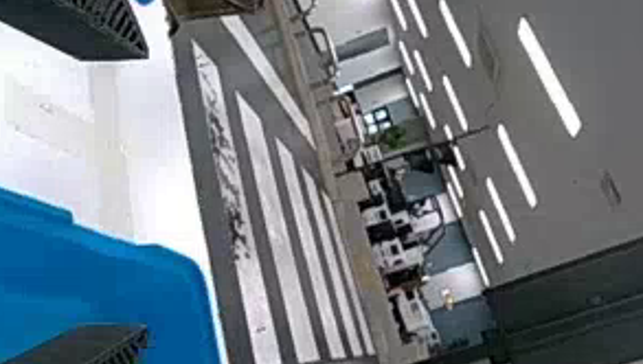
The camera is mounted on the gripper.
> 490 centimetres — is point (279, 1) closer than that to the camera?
No
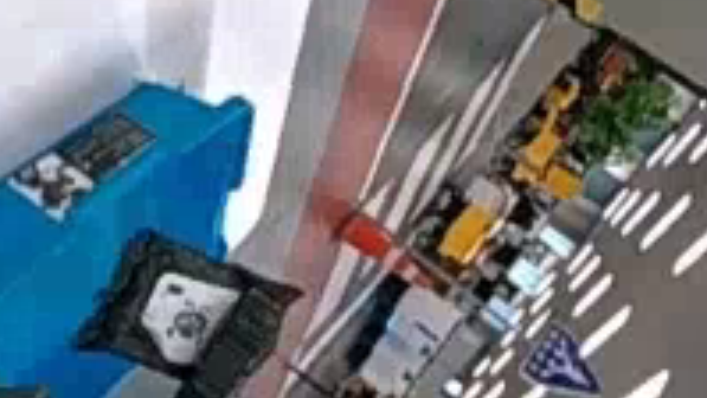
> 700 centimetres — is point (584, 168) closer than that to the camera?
No
